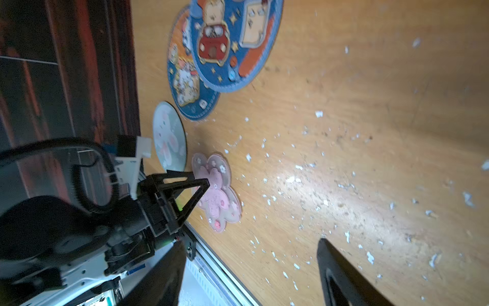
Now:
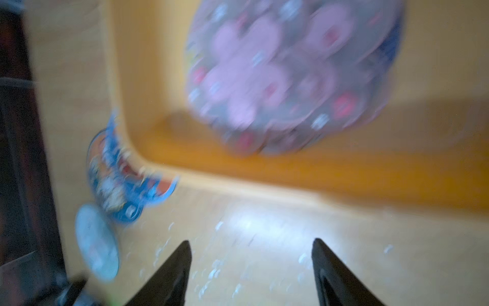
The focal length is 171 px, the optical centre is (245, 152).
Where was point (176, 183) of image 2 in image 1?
[267, 56]
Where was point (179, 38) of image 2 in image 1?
out of view
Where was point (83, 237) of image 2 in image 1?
[158, 135]
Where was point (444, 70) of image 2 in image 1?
out of view
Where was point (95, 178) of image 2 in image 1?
[174, 68]
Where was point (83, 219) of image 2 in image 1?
[160, 118]
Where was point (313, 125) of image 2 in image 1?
out of view
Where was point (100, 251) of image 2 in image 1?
[171, 148]
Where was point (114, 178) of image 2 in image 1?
[192, 66]
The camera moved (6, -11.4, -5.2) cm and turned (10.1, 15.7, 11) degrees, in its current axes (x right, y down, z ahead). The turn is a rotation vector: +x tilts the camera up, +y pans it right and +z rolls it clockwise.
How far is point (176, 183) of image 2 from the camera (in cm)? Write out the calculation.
In image 1: (267, 56)
Lens distortion: small, but non-square pixels can throw off triangulation
Depth: about 27.2 cm
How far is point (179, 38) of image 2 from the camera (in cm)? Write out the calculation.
In image 1: out of view, so can't triangulate
Depth: about 22.7 cm
